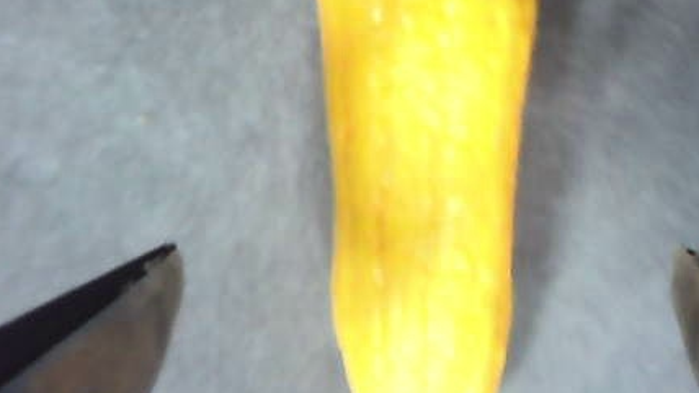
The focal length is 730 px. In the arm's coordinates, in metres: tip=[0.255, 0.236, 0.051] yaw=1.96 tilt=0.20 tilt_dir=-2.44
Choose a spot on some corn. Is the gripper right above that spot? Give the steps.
Corn: at (425, 144)
Where the gripper would land: (440, 259)
Gap right in the image ≈ -0.003 m
Gap up in the image ≈ 0.022 m
Image right, in the arm's axes = (cos(yaw), sin(yaw)) = (cos(1.96), sin(1.96)) = (-0.379, 0.925)
Image up, in the arm's axes = (-sin(yaw), cos(yaw)) = (-0.925, -0.379)
Move = gap right × image right + gap up × image up = -0.003 × (-0.379, 0.925) + 0.022 × (-0.925, -0.379) = (-0.019, -0.011) m
Goal = tip + move = (0.255, 0.236) + (-0.019, -0.011) = (0.236, 0.225) m
Distance to move = √((-0.019)² + (-0.011)²) = 0.022 m
Lined up (within 0.02 m)? 0.022 ≥ 0.02, so no
